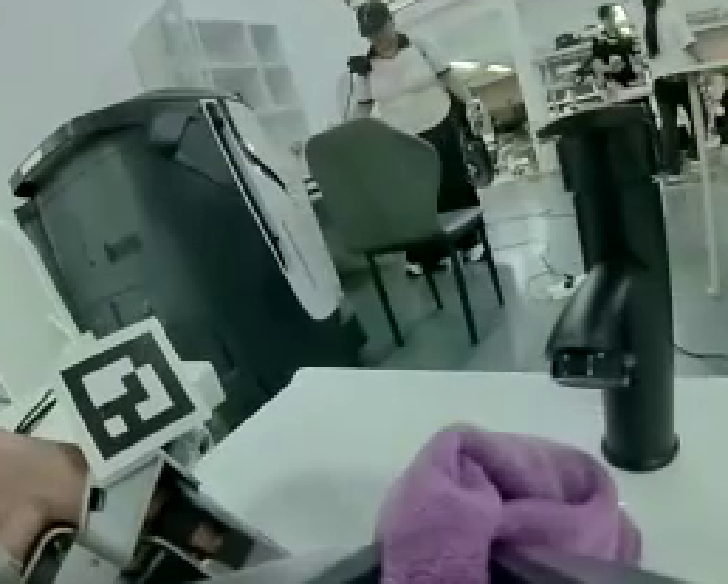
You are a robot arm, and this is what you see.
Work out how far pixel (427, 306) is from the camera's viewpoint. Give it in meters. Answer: 1.807
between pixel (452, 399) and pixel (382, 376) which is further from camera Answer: pixel (382, 376)
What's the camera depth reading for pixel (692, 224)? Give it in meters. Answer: 1.656
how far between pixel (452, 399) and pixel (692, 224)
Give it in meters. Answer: 2.040
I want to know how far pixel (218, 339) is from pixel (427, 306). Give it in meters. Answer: 1.011
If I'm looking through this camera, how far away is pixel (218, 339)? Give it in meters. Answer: 1.009
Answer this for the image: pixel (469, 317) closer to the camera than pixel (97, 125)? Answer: No.
